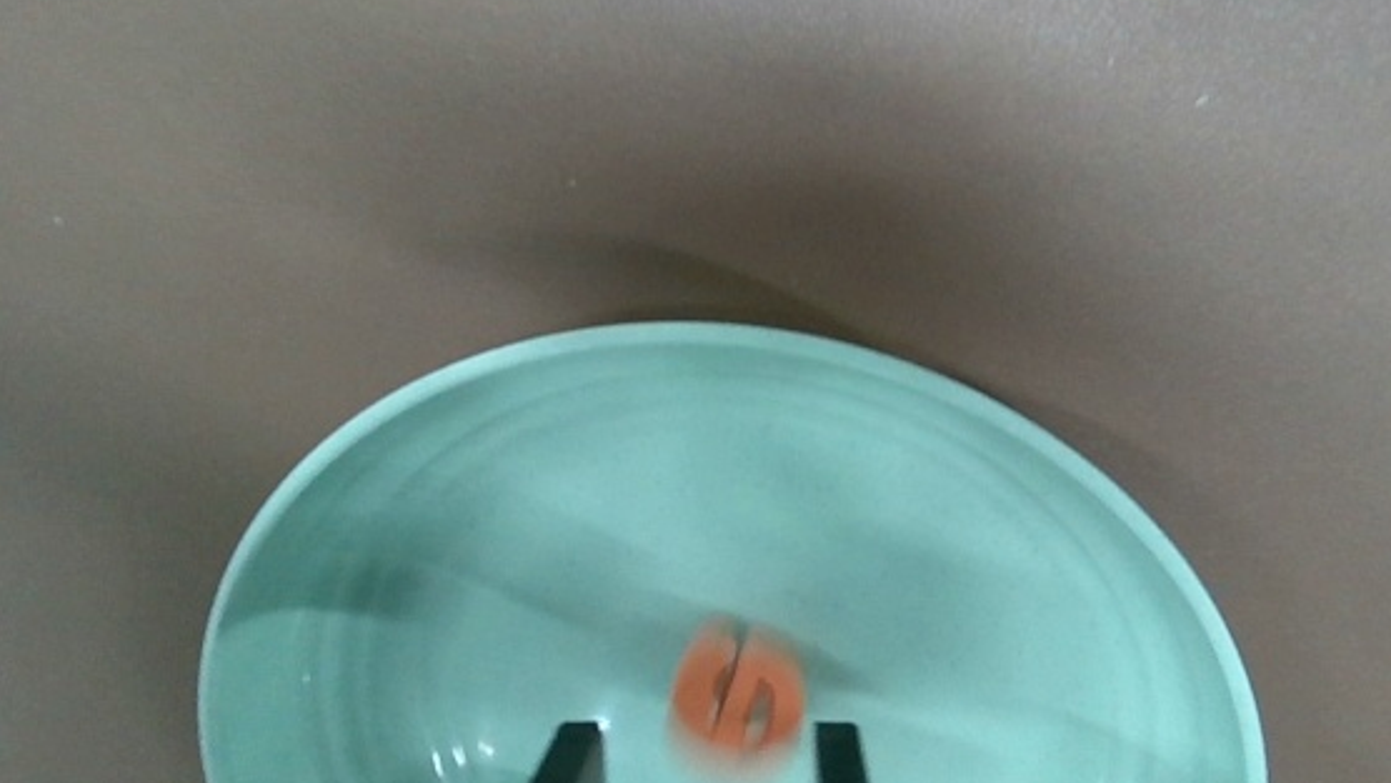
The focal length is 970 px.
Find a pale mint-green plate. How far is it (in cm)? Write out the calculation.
Position in the image: (494, 564)
Opposite edges: (203, 661), (1239, 661)
Size in pixels = 1239 − 203 = 1036 px
Real size ≈ 17.7 cm
Depth = focal length × real size / size in pixels = 970 × 17.7 / 1036 = 16.6 cm
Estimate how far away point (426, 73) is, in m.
0.156
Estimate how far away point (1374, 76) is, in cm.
14.4
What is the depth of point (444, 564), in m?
0.181
